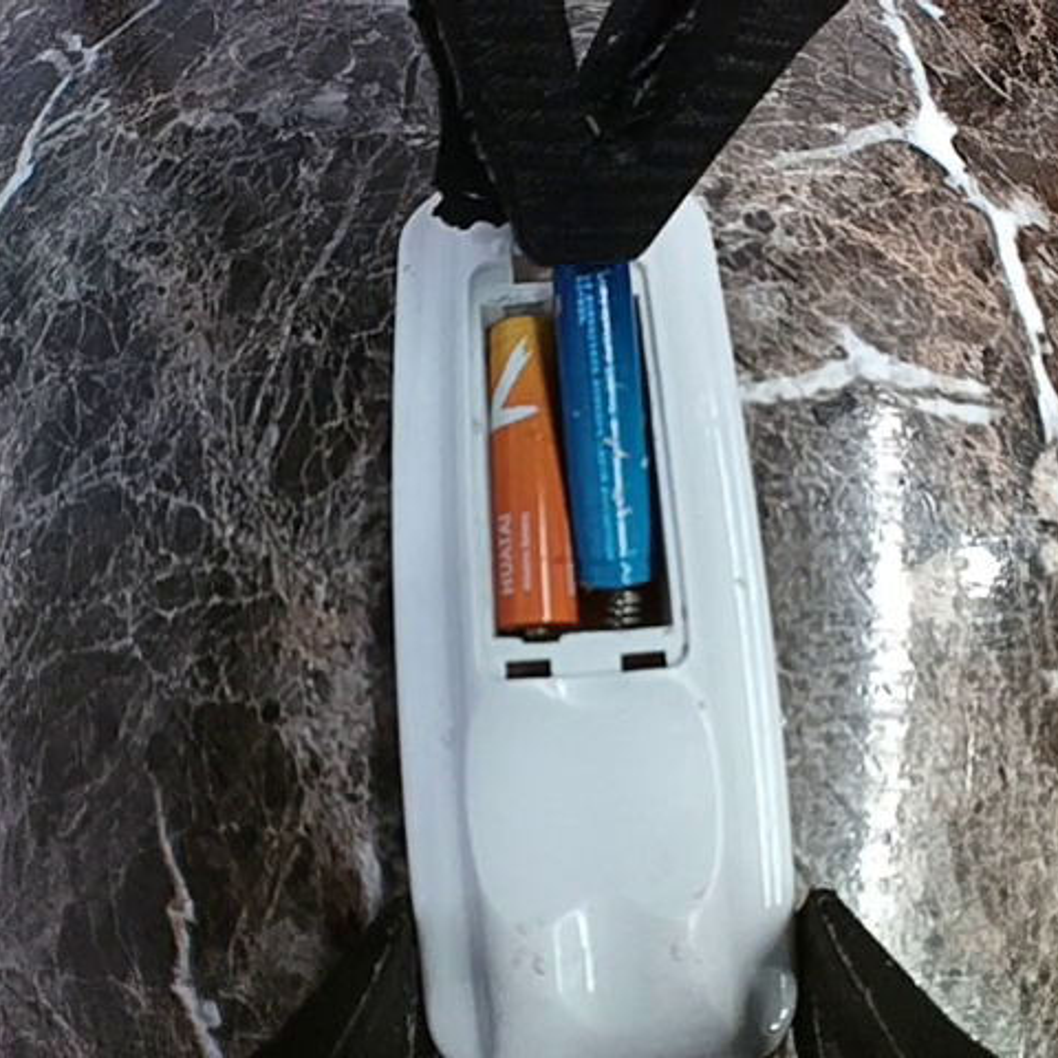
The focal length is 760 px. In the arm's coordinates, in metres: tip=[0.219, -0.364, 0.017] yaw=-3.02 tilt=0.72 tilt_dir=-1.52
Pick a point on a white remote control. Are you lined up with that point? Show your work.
White remote control: at (594, 860)
Going straight down, the gripper lands at: (614, 932)
Offset right in the picture ≈ -0.004 m
Offset up in the picture ≈ 0.013 m
Picture right, in the arm's axes = (cos(yaw), sin(yaw)) = (cos(-3.02), sin(-3.02)) = (-0.993, -0.121)
Picture up, in the arm's axes = (-sin(yaw), cos(yaw)) = (0.121, -0.993)
Move = offset right × picture right + offset up × picture up = -0.004 × (-0.993, -0.121) + 0.013 × (0.121, -0.993) = (0.006, -0.012) m
New position = tip + move = (0.219, -0.364) + (0.006, -0.012) = (0.225, -0.376) m
Length of the move = √(0.006² + (-0.012)²) = 0.013 m
Lined up (within 0.02 m)? 0.013 < 0.02, so yes
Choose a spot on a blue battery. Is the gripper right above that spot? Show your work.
Blue battery: at (611, 430)
Going straight down, the gripper lands at: (614, 932)
Offset right in the picture ≈ 0.000 m
Offset up in the picture ≈ 0.064 m
Picture right, in the arm's axes = (cos(yaw), sin(yaw)) = (cos(-3.02), sin(-3.02)) = (-0.993, -0.121)
Picture up, in the arm's axes = (-sin(yaw), cos(yaw)) = (0.121, -0.993)
Move = offset right × picture right + offset up × picture up = 0.000 × (-0.993, -0.121) + 0.064 × (0.121, -0.993) = (0.008, -0.064) m
New position = tip + move = (0.219, -0.364) + (0.008, -0.064) = (0.227, -0.428) m
Length of the move = √(0.008² + (-0.064)²) = 0.064 m
Lined up (within 0.02 m)? 0.064 ≥ 0.02, so no
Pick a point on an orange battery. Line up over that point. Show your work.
Orange battery: at (530, 472)
Going straight down, the gripper lands at: (614, 932)
Offset right in the picture ≈ -0.011 m
Offset up in the picture ≈ 0.060 m
Picture right, in the arm's axes = (cos(yaw), sin(yaw)) = (cos(-3.02), sin(-3.02)) = (-0.993, -0.121)
Picture up, in the arm's axes = (-sin(yaw), cos(yaw)) = (0.121, -0.993)
Move = offset right × picture right + offset up × picture up = -0.011 × (-0.993, -0.121) + 0.060 × (0.121, -0.993) = (0.018, -0.058) m
New position = tip + move = (0.219, -0.364) + (0.018, -0.058) = (0.237, -0.422) m
Length of the move = √(0.018² + (-0.058)²) = 0.061 m
Lined up before the move (within 0.02 m)? 0.061 ≥ 0.02, so no
